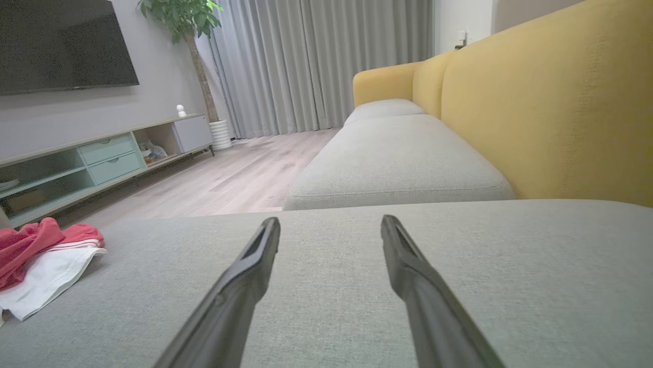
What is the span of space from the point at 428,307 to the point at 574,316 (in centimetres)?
22.6

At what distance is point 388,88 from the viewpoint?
2.590 metres

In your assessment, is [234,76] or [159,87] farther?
[234,76]

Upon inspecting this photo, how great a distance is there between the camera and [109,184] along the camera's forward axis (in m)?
1.863

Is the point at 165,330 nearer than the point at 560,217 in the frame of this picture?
Yes

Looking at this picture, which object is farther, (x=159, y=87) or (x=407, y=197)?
(x=159, y=87)

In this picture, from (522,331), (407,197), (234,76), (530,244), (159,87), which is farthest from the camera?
(234,76)

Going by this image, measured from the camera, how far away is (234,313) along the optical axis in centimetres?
6.8

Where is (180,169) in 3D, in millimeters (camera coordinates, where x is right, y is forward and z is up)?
(-1543, 2635, 368)

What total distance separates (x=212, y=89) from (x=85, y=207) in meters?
2.285

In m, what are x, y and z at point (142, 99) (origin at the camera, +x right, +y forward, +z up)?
(-1.898, 2.523, 1.082)

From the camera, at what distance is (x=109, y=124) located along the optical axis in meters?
2.222

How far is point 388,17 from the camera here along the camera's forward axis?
3.045m

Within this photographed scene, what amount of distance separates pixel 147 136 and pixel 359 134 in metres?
2.523

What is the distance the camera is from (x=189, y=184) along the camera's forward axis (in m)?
2.126

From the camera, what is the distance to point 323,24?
3.200 metres

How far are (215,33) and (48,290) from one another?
420.3 centimetres

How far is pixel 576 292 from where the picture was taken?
0.706 ft

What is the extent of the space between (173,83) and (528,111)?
136.37 inches

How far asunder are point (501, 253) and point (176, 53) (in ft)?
12.573

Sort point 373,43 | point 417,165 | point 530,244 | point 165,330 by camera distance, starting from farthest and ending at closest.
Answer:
point 373,43 > point 417,165 > point 530,244 > point 165,330

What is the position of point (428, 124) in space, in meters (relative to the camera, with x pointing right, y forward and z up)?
(0.451, 1.113, 0.355)

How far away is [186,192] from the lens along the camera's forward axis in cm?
192.7
